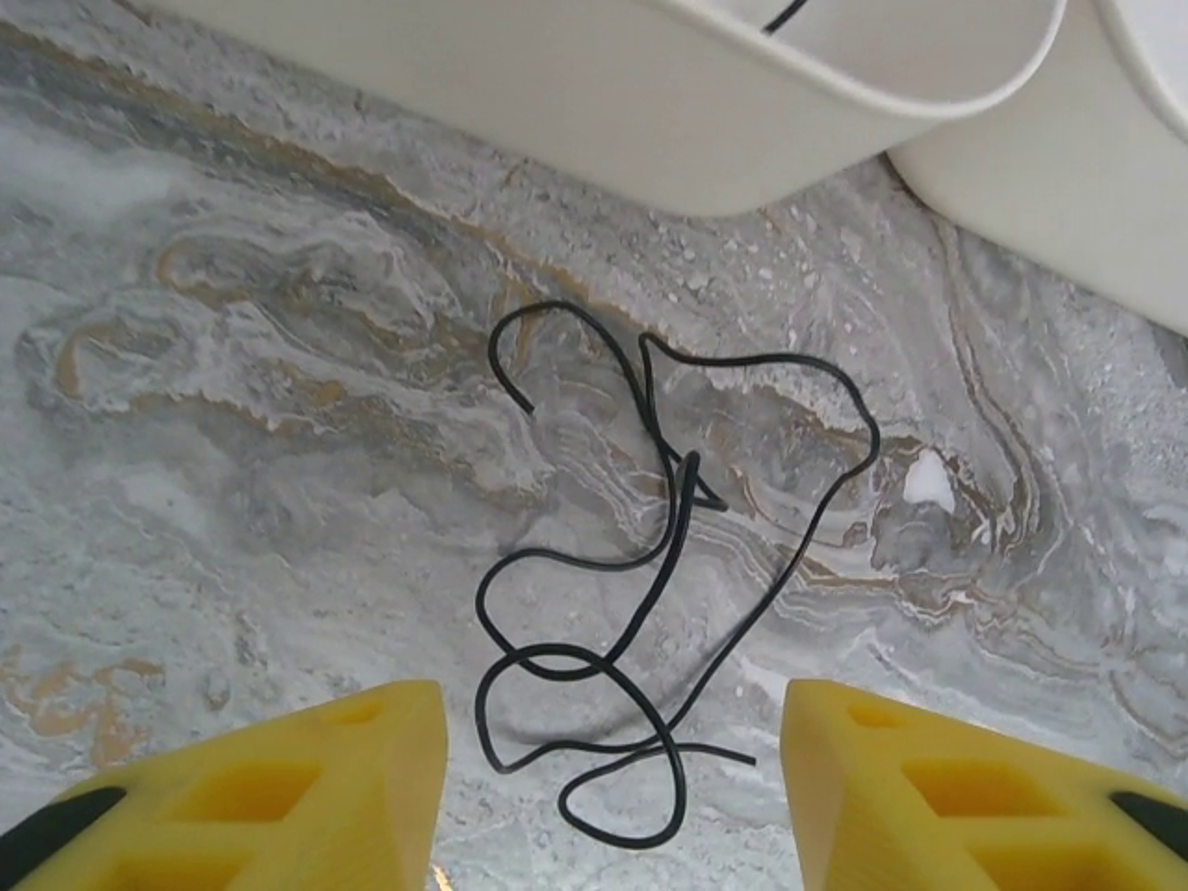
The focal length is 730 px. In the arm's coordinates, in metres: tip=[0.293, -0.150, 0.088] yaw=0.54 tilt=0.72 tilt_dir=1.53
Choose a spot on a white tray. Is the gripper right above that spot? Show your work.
White tray: pixel (661, 101)
Going straight down, the gripper lands at: (467, 648)
Error right in the picture ≈ 0.017 m
Error up in the picture ≈ 0.099 m
Picture right, in the arm's axes = (cos(yaw), sin(yaw)) = (cos(0.54), sin(0.54)) = (0.858, 0.514)
Picture up, in the arm's axes = (-sin(yaw), cos(yaw)) = (-0.514, 0.858)
Move = error right × picture right + error up × picture up = 0.017 × (0.858, 0.514) + 0.099 × (-0.514, 0.858) = (-0.036, 0.094) m
Goal = tip + move = (0.293, -0.150) + (-0.036, 0.094) = (0.257, -0.056) m
Length of the move = √((-0.036)² + 0.094²) = 0.101 m
Lined up (within 0.02 m)? 0.101 ≥ 0.02, so no
